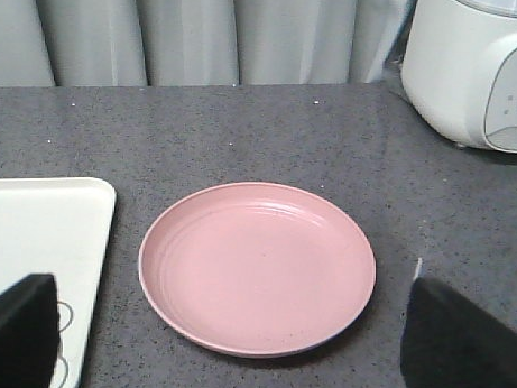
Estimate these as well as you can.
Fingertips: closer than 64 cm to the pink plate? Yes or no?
Yes
